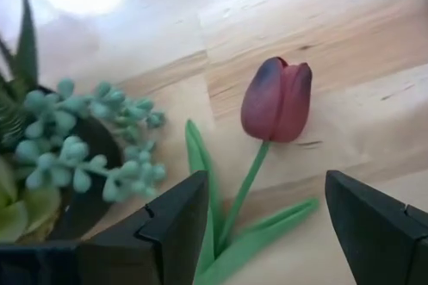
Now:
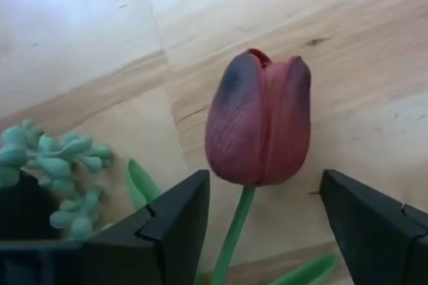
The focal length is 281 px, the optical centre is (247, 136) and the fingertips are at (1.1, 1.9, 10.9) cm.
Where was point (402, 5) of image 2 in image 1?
[361, 26]
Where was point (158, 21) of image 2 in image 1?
[203, 32]
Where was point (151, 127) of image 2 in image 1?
[193, 100]
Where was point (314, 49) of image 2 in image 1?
[305, 52]
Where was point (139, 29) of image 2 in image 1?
[190, 36]
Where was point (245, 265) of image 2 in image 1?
[257, 191]
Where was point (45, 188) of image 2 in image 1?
[114, 138]
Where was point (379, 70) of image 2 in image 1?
[346, 66]
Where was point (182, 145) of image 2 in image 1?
[214, 112]
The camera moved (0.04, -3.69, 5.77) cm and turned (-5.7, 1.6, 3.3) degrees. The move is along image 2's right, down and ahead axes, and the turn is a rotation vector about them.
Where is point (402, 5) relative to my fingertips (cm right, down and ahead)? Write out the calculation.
Match in image 1: (361, 26)
Lens distortion: small
With the camera's turn undone = (361, 26) rotated by (5.7, -1.6, -3.3) degrees = (349, -13)
Disparity in x = 349 - 402 = -53 px
Pixels from centre = 349 - 247 = 102 px
Depth = (focal length × move right - pixels from centre × move ahead) / disparity = (281 × 0.04 - 102 × 5.77) / (-53) = (11.24 - 588.54) / (-53) = -577.3 / (-53) = 10.9 cm
Right of the camera = (x - centre x) × depth / focal length = (402 - 247) × 10.9 / 281 = 6.0 cm
Down from the camera = (y - centre y) × depth / focal length = (5 - 136) × 10.9 / 281 = -5.1 cm
Offset = (right, down, depth) - fingertips = (6.0, -5.1, 10.9) - (1.1, 1.9, 10.9) = (4.9, -7.0, 0.0) cm
Would closing now pinch that exact spot? no
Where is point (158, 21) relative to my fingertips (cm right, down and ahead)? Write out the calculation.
Match in image 1: (203, 32)
Lens distortion: small
With the camera's turn undone = (203, 32) rotated by (5.7, -1.6, -3.3) degrees = (186, 1)
Disparity in x = 186 - 158 = 28 px
Pixels from centre = 186 - 247 = -61 px
Depth = (focal length × move right - pixels from centre × move ahead) / disparity = (281 × 0.04 - (-61) × 5.77) / 28 = (11.24 - (-351.97)) / 28 = 363.21 / 28 = 13.0 cm
Right of the camera = (x - centre x) × depth / focal length = (158 - 247) × 13.0 / 281 = -4.1 cm
Down from the camera = (y - centre y) × depth / focal length = (21 - 136) × 13.0 / 281 = -5.3 cm
Offset = (right, down, depth) - fingertips = (-4.1, -5.3, 13.0) - (1.1, 1.9, 10.9) = (-5.2, -7.2, 2.1) cm
Would closing now pinch that exact spot? no
